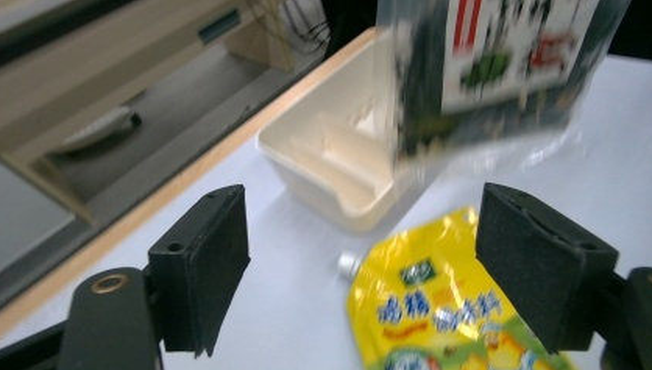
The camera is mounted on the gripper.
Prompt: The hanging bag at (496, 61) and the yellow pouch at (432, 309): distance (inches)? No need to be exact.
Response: 8 inches.

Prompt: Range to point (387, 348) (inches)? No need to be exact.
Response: 10 inches.

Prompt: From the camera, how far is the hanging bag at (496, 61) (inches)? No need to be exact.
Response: 10 inches.

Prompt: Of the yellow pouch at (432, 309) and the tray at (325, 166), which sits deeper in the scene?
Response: The tray.

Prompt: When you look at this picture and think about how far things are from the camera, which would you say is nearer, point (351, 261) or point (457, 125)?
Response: Point (457, 125).

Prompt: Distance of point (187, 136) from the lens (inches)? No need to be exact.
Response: 63 inches.

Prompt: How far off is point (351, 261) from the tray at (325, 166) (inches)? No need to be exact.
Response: 4 inches.

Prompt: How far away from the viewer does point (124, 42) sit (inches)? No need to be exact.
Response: 48 inches.

